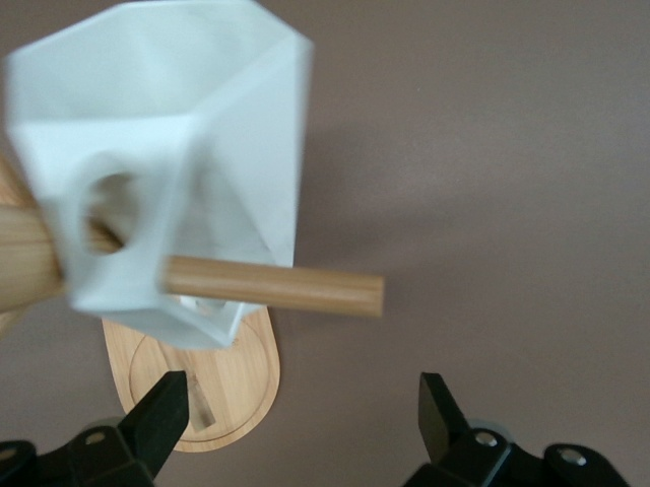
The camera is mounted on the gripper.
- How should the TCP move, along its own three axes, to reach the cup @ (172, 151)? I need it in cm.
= left: 3.3, then up: 9.4, then back: 4.7
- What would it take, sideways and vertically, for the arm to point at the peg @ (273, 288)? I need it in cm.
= left: 0.3, then up: 5.8
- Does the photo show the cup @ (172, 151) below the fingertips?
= no
